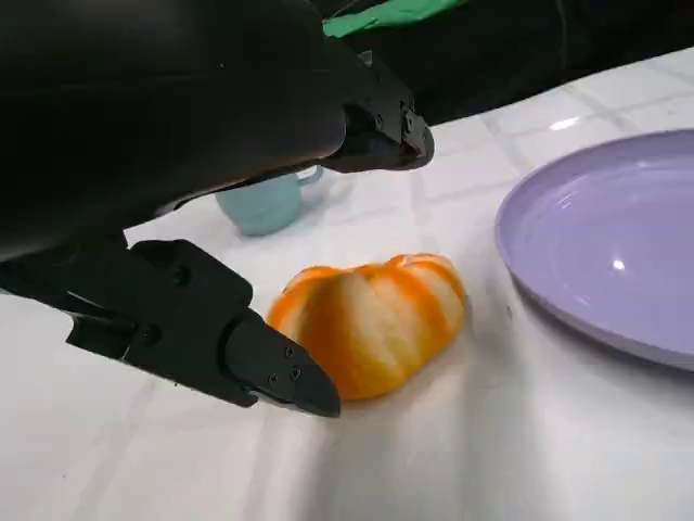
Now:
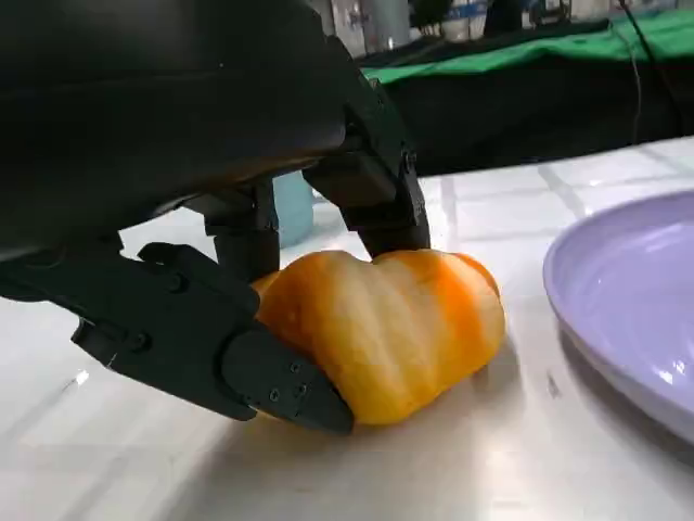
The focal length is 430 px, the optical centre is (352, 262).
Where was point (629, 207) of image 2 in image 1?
[553, 168]
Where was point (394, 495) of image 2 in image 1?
[419, 400]
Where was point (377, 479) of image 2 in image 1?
[407, 393]
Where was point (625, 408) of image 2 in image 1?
[555, 320]
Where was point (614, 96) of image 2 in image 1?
[542, 30]
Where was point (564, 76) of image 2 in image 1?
[496, 16]
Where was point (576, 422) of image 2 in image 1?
[526, 335]
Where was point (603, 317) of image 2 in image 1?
[539, 258]
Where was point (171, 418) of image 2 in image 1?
hidden
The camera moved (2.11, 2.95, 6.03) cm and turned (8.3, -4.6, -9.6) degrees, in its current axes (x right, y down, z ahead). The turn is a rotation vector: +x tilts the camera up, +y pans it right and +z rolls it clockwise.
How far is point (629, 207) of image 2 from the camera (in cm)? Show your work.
Match in image 1: (553, 168)
Lens distortion: small
Without the rotation = (553, 168) rotated by (-8.3, 4.6, 9.6) degrees = (601, 267)
Shift in y = 267 - 207 = 60 px
Pixels from centre = 267 - 262 = 5 px
Depth = (focal length * move down - pixels from centre * move ahead) / shift = (430 * 2.95 - 5 * 6.03) / 60 = (1268.5 - 30.15) / 60 = 1238.35 / 60 = 20.6 cm
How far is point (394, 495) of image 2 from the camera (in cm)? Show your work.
Match in image 1: (419, 400)
Lens distortion: small
Without the rotation = (419, 400) rotated by (-8.3, 4.6, 9.6) degrees = (429, 488)
Shift in x = 429 - 394 = 35 px
Pixels from centre = 429 - 352 = 77 px
Depth = (focal length * move right - pixels from centre * move ahead) / shift = (430 * 2.11 - 77 * 6.03) / 35 = (907.3 - 464.31) / 35 = 442.99 / 35 = 12.7 cm
